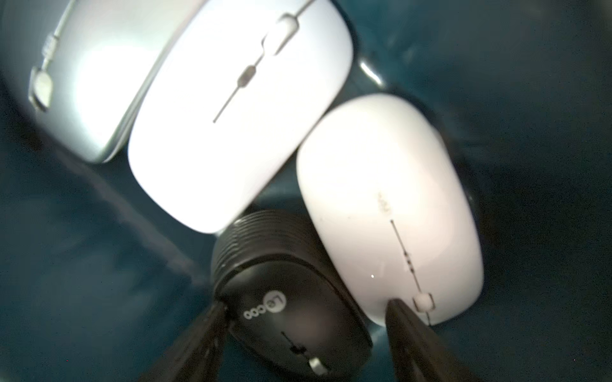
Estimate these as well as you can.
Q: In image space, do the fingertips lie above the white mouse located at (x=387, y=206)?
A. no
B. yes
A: A.
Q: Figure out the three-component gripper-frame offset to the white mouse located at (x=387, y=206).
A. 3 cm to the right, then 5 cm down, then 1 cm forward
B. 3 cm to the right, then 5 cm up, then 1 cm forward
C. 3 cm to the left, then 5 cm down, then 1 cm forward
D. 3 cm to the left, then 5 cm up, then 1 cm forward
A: B.
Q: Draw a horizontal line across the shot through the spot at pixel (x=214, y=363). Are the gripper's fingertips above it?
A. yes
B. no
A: A.
